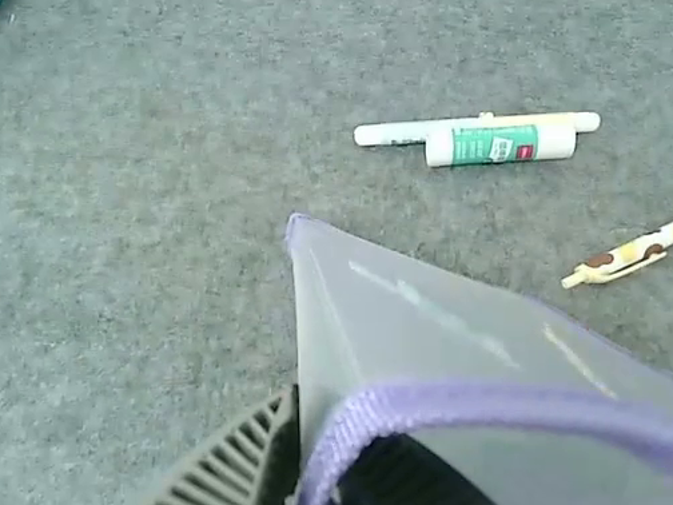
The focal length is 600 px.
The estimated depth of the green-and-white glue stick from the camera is 13 inches.
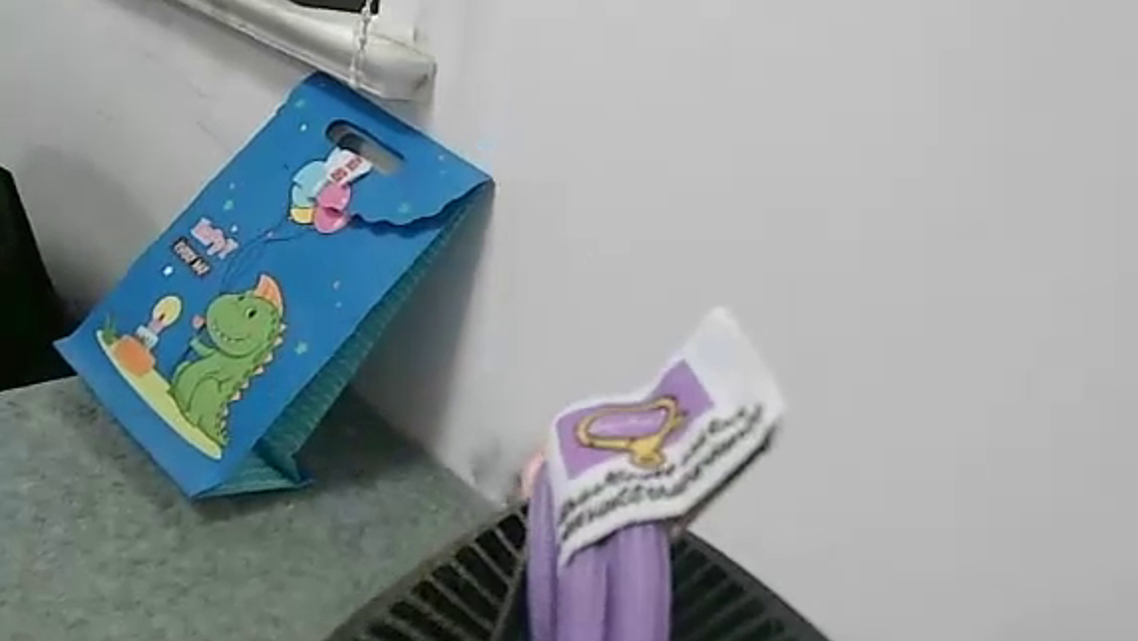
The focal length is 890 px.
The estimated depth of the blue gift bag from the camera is 23 inches.
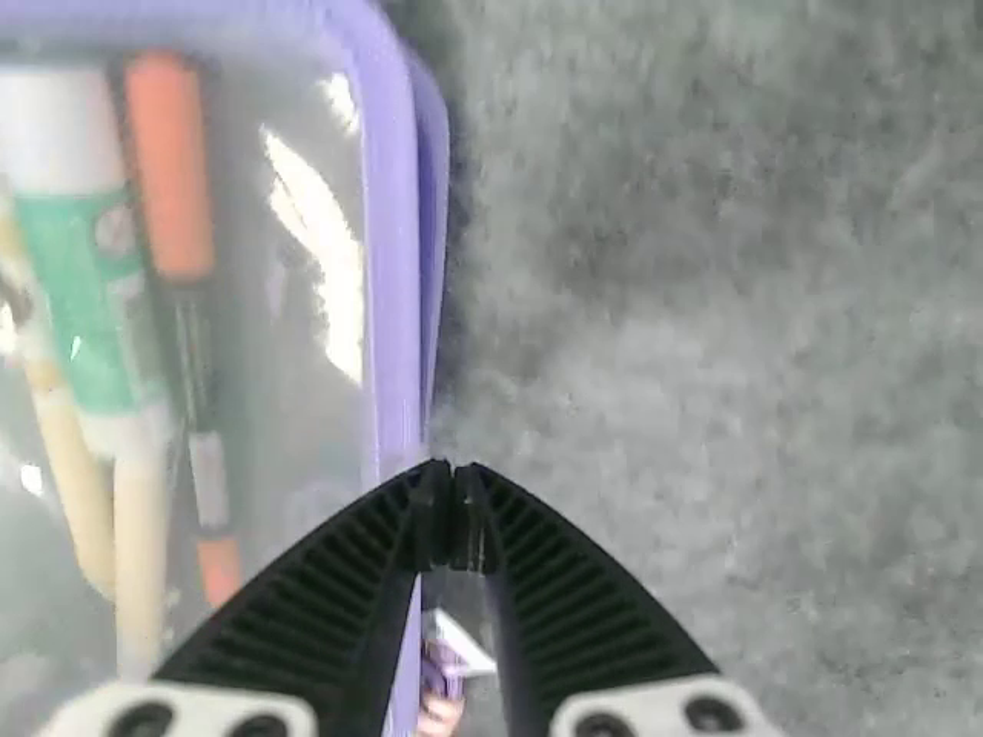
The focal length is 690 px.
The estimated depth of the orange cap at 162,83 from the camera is 5 inches.
